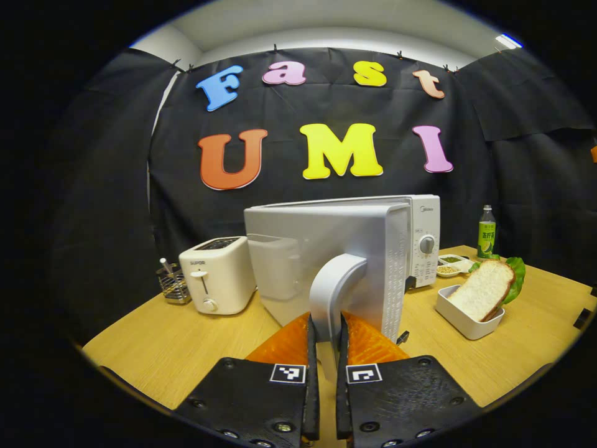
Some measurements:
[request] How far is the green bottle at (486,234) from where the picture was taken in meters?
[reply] The distance from the camera to the green bottle at (486,234) comes out to 0.40 metres.
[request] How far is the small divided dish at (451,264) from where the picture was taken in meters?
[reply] The distance from the camera to the small divided dish at (451,264) comes out to 0.45 metres.
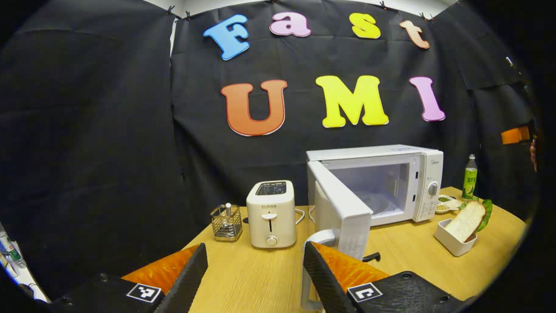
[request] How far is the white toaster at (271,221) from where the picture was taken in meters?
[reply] The distance from the camera to the white toaster at (271,221) comes out to 0.43 metres.
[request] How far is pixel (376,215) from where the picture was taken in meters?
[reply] The distance from the camera to pixel (376,215) comes out to 0.50 metres.
